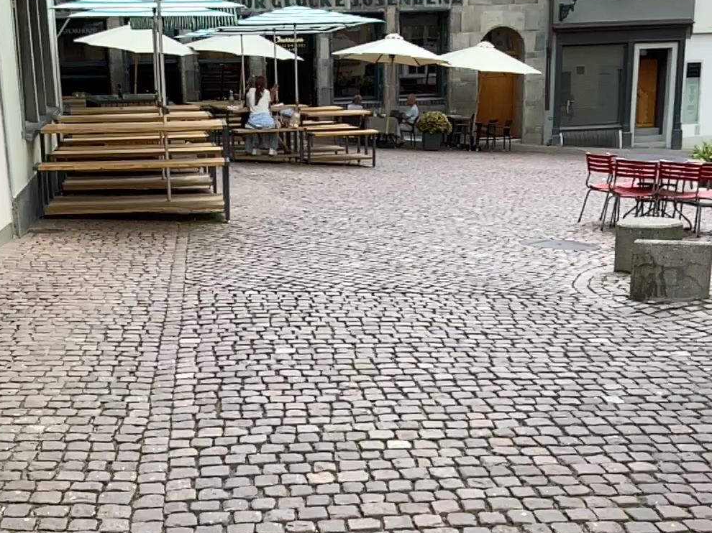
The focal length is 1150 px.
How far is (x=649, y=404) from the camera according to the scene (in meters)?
4.95

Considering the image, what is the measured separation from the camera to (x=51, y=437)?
4397mm

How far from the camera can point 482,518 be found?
3.69 m

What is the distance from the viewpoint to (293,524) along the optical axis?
3.64 m

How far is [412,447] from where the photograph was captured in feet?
14.3

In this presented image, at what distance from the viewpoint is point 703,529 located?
11.8 feet
